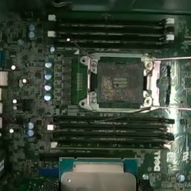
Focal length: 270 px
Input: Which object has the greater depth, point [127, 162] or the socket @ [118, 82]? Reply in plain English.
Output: Of point [127, 162] and the socket @ [118, 82], the one with the larger depth is the socket @ [118, 82].
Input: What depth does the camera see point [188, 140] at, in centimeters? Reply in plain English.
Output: The camera is separated from point [188, 140] by 35.6 centimeters.
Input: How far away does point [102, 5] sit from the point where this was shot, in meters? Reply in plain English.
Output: The distance from the camera to point [102, 5] is 0.325 meters.
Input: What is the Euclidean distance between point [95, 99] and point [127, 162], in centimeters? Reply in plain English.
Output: Point [95, 99] and point [127, 162] sit about 18.4 centimeters from each other.
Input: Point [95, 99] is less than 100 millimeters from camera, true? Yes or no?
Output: No
